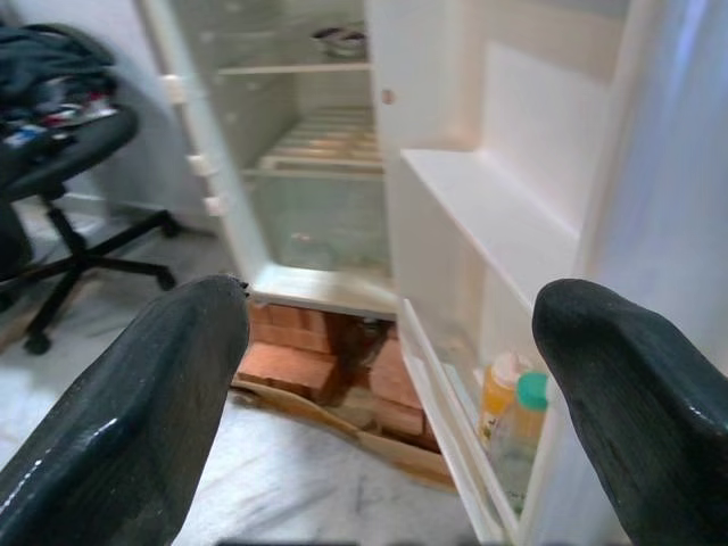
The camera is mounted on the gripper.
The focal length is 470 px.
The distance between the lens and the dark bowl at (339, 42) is 28.6 in.
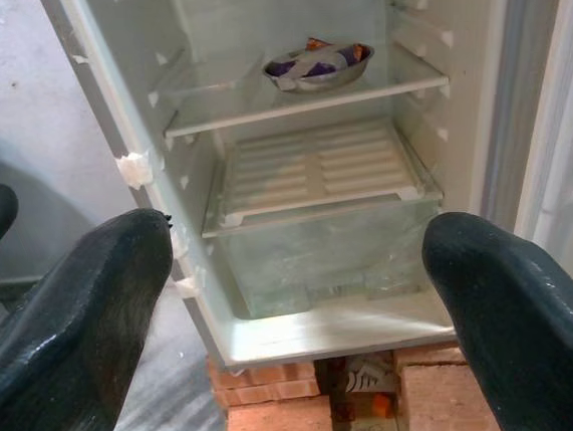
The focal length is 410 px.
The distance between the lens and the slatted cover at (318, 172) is 27.7 in.
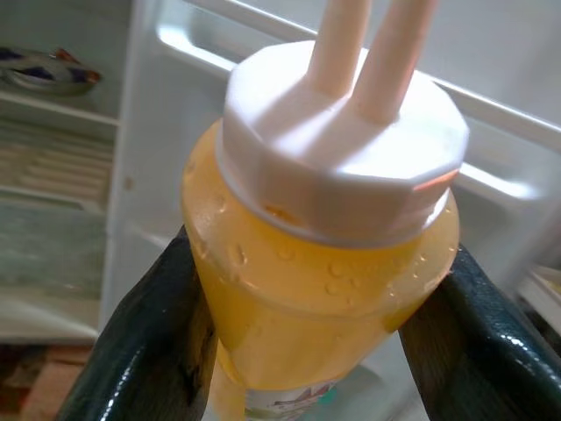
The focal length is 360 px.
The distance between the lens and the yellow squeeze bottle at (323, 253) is 2.3 in.
